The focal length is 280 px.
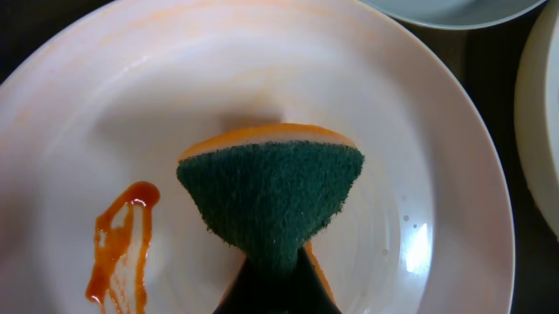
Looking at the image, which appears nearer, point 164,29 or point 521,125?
point 164,29

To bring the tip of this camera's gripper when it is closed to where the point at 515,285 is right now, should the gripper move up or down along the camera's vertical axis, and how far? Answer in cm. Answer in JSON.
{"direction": "down", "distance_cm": 2.8}

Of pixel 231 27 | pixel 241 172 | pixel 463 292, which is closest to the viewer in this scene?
pixel 241 172

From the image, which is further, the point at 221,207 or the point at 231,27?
the point at 231,27

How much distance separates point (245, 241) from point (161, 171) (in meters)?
0.048

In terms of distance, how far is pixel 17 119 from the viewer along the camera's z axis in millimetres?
81

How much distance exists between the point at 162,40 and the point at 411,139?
0.106m

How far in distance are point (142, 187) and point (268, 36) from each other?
2.84 inches

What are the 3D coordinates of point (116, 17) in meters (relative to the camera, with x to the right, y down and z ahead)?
(-0.049, -0.042, 0.084)

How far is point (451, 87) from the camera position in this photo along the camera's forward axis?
112 mm

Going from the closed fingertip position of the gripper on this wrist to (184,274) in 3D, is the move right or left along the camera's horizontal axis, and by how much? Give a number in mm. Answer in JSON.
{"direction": "left", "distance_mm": 35}

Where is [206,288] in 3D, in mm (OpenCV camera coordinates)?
(-29, 50, 108)

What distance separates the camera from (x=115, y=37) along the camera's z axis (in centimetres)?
8.7

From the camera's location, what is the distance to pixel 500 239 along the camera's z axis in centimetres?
11.5

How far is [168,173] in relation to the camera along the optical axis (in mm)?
106

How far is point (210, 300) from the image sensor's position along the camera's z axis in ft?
0.355

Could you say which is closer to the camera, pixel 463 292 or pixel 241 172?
pixel 241 172

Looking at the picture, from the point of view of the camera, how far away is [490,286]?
0.385 feet

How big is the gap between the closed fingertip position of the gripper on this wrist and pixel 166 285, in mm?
45

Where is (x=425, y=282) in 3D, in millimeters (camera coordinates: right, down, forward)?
(65, 56, 126)

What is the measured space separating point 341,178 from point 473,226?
0.259 ft

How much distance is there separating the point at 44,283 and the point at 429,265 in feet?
0.484

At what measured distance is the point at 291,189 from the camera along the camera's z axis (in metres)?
0.075

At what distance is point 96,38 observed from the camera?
0.277 feet

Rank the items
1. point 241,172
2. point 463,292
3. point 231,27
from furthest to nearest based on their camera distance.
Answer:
point 463,292
point 231,27
point 241,172

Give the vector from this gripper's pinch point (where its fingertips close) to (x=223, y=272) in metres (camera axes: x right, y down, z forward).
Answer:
(-0.021, 0.011, 0.015)
